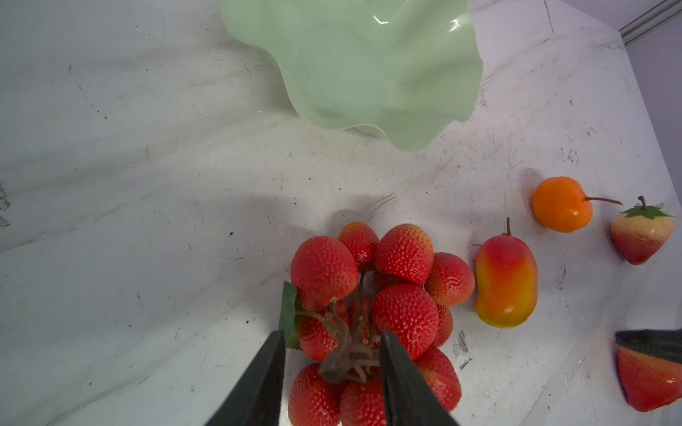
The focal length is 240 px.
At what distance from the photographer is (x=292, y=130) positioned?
0.213 metres

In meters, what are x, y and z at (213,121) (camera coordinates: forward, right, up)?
(0.192, -0.097, 0.065)

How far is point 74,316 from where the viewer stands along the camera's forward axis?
0.461 ft

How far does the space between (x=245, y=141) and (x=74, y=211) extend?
11.5 cm

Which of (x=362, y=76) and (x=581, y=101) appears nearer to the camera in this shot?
(x=362, y=76)

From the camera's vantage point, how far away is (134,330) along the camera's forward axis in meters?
0.148

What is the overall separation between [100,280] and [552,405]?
0.410m

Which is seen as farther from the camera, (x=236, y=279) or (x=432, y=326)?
(x=236, y=279)

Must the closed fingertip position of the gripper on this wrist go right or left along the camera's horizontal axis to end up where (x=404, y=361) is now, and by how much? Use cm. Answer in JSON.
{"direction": "right", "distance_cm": 2.3}

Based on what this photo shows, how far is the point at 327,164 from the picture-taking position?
218mm

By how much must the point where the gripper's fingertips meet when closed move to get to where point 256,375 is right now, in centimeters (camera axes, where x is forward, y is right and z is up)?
(-2.4, -2.2, 0.6)

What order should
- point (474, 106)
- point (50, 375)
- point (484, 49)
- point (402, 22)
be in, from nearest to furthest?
point (50, 375) < point (474, 106) < point (402, 22) < point (484, 49)

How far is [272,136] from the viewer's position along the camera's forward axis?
0.675ft

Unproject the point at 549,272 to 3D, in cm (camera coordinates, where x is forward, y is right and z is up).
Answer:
(29.1, 26.0, -7.2)

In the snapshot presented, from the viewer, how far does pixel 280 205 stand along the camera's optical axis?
0.642ft

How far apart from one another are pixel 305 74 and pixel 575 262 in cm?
39.7

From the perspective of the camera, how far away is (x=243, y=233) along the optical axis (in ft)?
0.596

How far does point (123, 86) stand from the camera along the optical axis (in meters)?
0.175

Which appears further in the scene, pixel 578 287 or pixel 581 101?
pixel 581 101

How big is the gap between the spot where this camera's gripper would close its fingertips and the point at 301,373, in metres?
0.082

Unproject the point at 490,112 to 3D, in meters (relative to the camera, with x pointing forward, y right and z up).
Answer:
(0.318, 0.205, 0.120)

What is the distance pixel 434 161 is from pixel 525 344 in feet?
0.674

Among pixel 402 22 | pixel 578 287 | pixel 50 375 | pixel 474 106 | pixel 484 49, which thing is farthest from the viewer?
pixel 484 49

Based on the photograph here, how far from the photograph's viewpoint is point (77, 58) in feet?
0.555

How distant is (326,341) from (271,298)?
6.0 centimetres

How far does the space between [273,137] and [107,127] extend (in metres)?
0.113

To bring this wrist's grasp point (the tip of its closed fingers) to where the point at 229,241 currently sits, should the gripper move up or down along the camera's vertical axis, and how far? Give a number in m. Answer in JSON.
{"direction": "up", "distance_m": 0.029}
